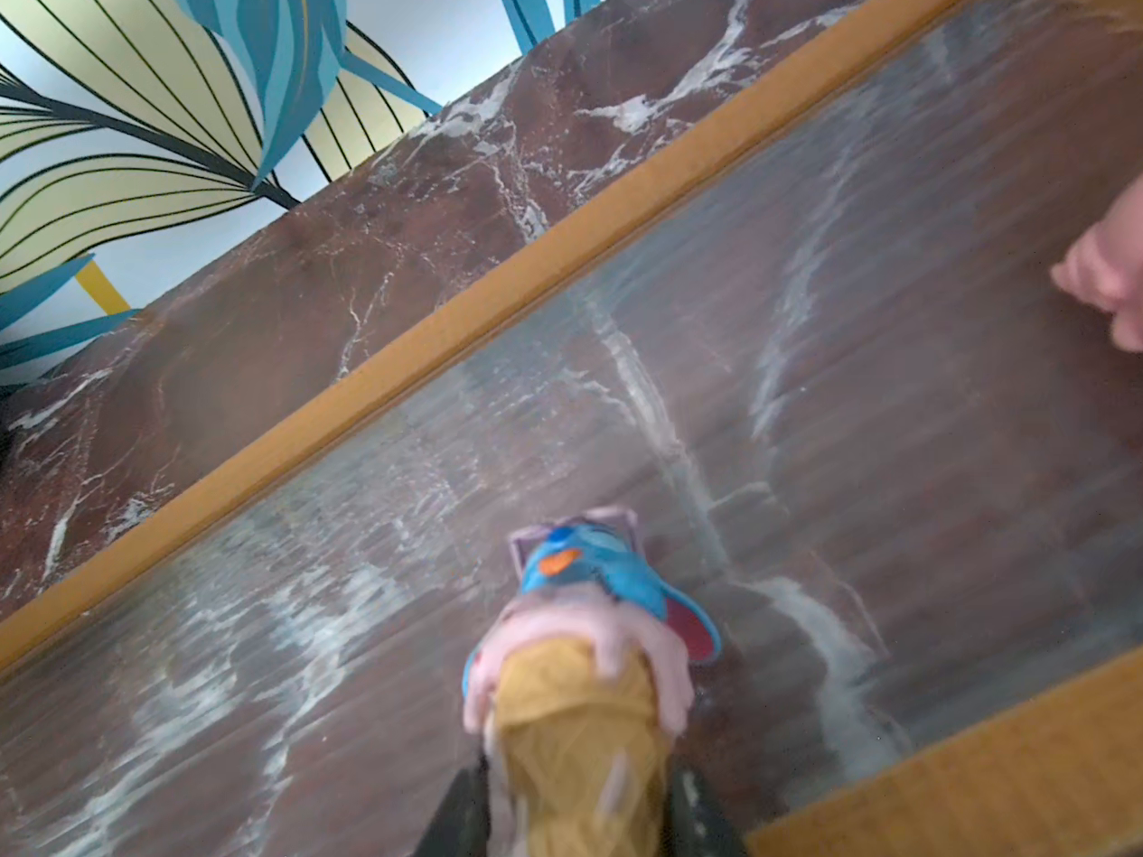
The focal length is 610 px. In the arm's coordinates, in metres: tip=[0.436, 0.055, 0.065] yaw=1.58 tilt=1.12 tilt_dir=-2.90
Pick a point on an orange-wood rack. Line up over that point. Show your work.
Orange-wood rack: at (1034, 817)
Going straight down, the gripper lands at: (576, 796)
Gap right in the image ≈ 0.063 m
Gap up in the image ≈ -0.004 m
Image right, in the arm's axes = (cos(yaw), sin(yaw)) = (cos(1.58), sin(1.58)) = (-0.009, 1.000)
Image up, in the arm's axes = (-sin(yaw), cos(yaw)) = (-1.000, -0.009)
Move = gap right * image right + gap up * image up = 0.063 * (-0.009, 1.000) + (-0.004) * (-1.000, -0.009) = (0.003, 0.063) m
Target = tip + move = (0.436, 0.055) + (0.003, 0.063) = (0.439, 0.118) m
Distance to move = sqrt(0.003^2 + 0.063^2) = 0.063 m
Lined up before moving (within 0.02 m)? 0.063 >= 0.02, so no
